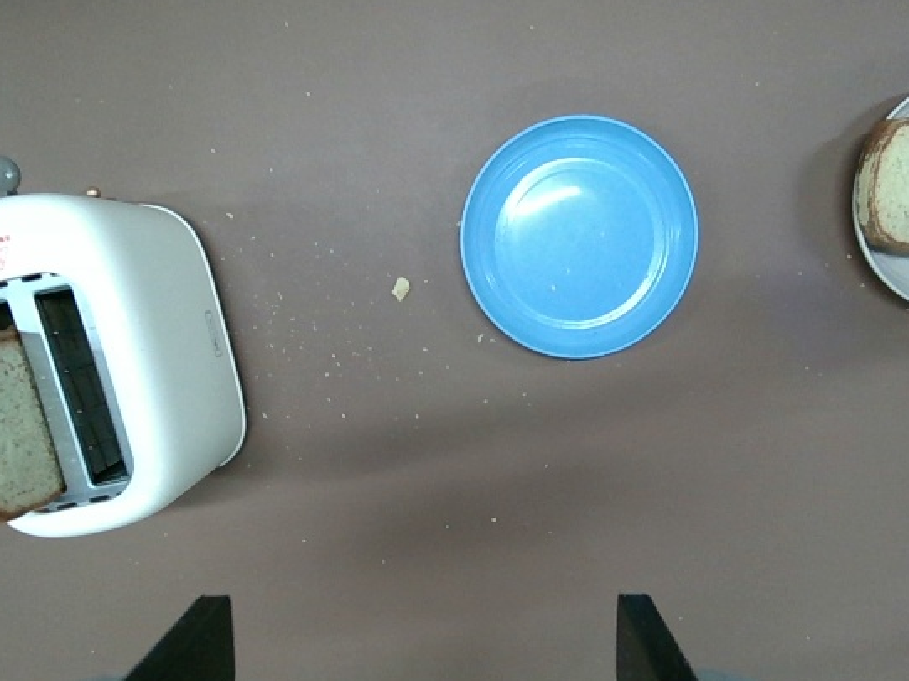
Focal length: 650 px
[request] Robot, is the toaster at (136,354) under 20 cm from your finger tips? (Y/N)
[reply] N.
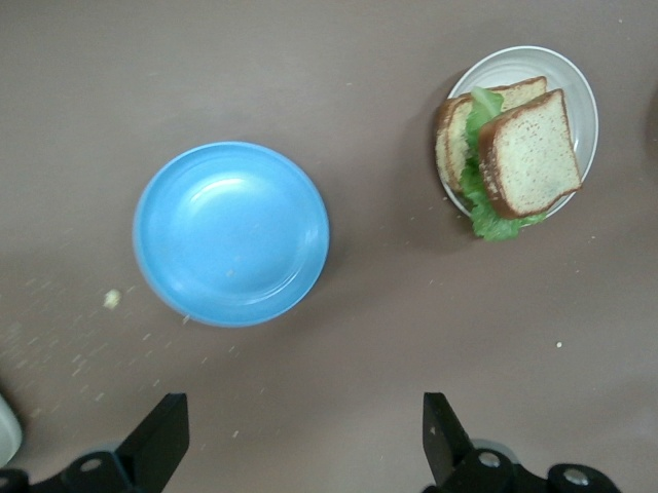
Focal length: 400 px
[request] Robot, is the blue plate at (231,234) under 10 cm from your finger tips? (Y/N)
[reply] N.
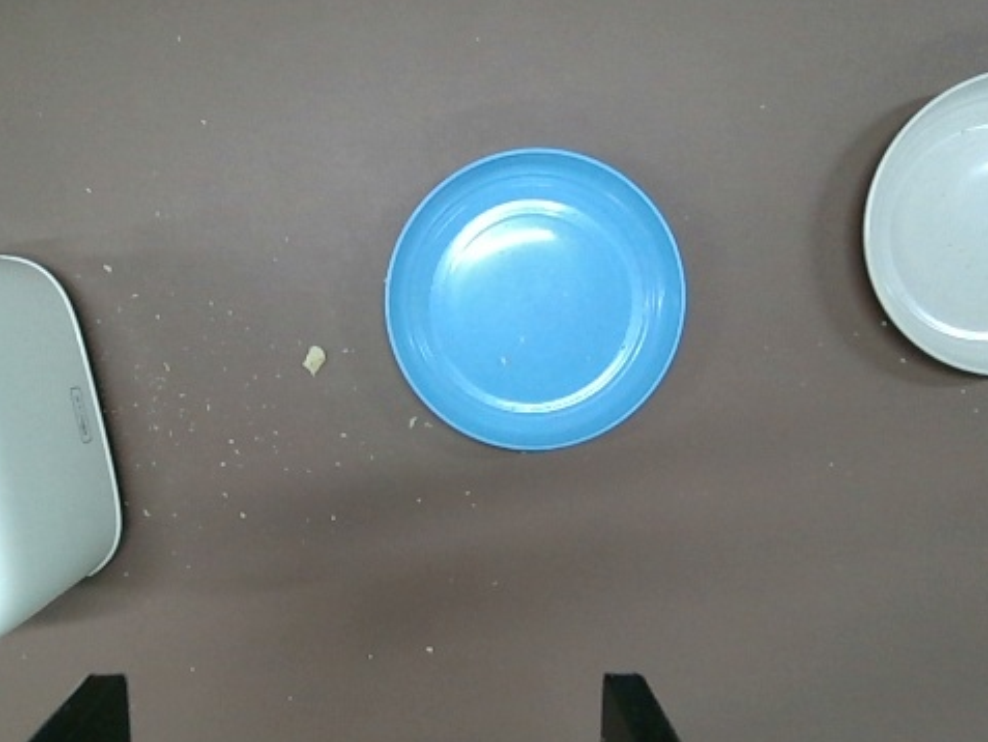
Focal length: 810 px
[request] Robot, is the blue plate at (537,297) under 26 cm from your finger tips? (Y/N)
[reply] N.
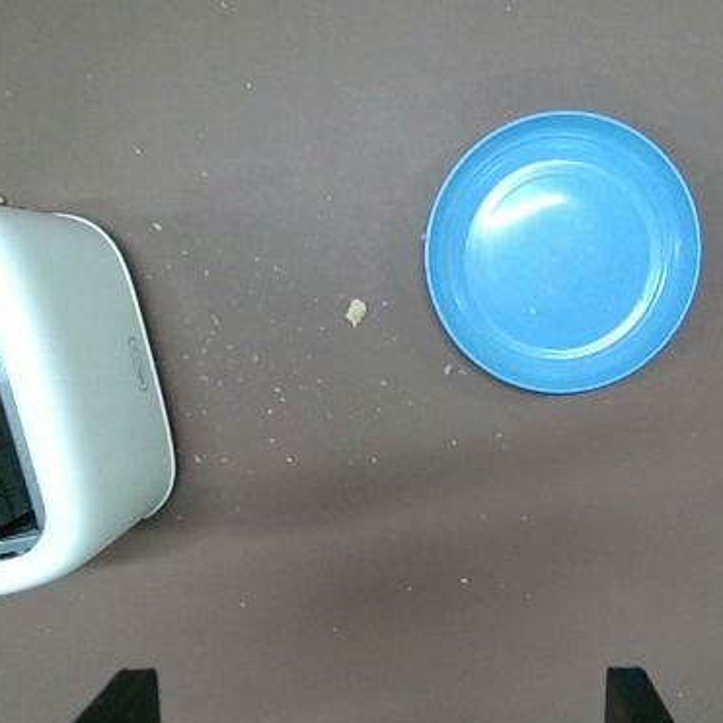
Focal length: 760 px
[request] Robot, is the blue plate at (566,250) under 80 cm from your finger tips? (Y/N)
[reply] Y.
